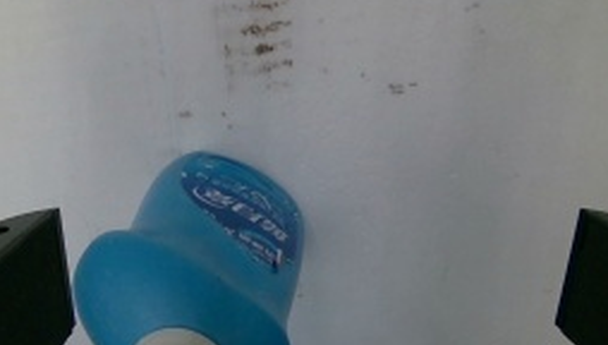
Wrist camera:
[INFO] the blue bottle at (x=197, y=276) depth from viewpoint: 168mm
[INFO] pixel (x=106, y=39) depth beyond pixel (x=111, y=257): 132mm
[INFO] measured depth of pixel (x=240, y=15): 301mm
